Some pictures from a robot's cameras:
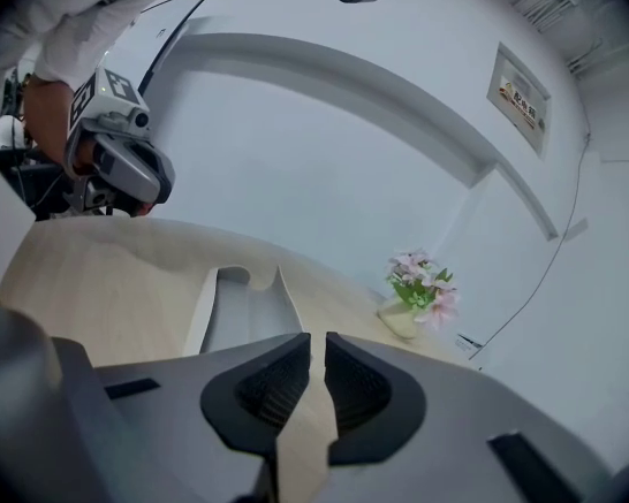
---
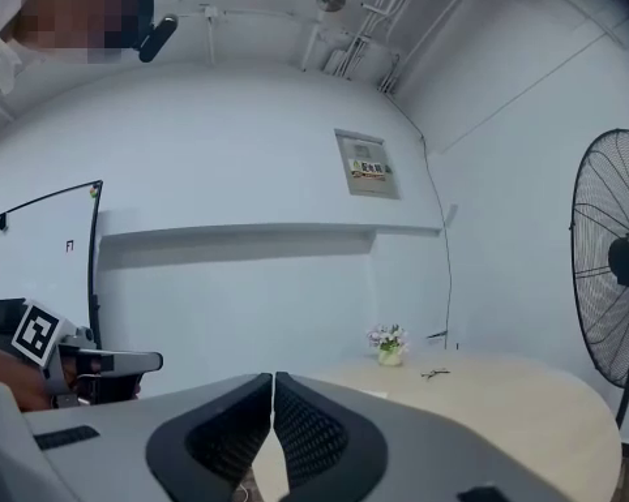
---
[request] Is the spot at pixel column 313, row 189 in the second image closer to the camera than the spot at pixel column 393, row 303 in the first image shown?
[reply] No.
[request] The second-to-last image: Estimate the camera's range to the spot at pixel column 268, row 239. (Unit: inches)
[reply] 30.1in.
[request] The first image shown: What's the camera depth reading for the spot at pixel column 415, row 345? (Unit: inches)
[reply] 12.3in.
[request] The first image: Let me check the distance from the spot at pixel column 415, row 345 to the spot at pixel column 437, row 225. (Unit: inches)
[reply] 23.8in.
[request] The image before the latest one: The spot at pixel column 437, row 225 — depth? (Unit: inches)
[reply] 27.1in.
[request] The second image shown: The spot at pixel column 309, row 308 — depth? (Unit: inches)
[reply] 44.5in.
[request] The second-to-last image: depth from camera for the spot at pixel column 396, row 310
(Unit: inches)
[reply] 13.0in.
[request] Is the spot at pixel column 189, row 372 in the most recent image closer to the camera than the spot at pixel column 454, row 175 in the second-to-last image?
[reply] No.
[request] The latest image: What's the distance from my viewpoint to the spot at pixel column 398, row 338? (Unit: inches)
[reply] 29.3in.
